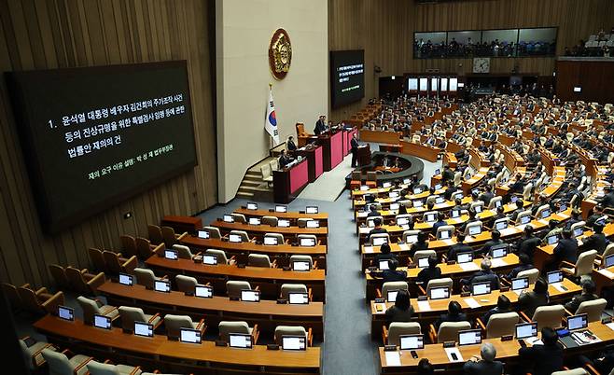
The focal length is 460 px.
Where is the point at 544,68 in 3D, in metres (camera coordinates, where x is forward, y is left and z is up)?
(31.39, -16.17, 8.10)

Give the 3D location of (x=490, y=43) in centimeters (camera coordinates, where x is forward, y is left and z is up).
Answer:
(3425, -1362, 1071)

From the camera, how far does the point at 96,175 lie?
949cm

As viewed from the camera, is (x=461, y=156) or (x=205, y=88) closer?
(x=205, y=88)

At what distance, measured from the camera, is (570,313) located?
6660 mm

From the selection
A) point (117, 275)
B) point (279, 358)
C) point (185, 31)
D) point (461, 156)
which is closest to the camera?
point (279, 358)

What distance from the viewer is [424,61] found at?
112ft

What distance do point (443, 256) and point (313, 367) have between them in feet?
14.3

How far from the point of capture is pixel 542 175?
43.2 ft

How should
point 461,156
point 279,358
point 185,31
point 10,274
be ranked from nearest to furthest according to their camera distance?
point 279,358 < point 10,274 < point 185,31 < point 461,156

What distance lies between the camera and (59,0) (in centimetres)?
874

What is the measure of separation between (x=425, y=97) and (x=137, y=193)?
25987 millimetres

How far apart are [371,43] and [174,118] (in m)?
19.8

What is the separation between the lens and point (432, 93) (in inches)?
1302

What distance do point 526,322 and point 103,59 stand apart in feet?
30.5

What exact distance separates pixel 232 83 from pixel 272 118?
2.76 meters

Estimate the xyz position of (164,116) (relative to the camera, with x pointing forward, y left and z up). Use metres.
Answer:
(11.44, 3.53, 1.77)

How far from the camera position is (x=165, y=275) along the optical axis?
8.57 meters

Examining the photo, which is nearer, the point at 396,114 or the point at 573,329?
the point at 573,329

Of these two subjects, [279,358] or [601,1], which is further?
[601,1]

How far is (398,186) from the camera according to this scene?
14742 mm

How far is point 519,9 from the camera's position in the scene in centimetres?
3125

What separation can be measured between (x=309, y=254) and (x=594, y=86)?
82.2ft
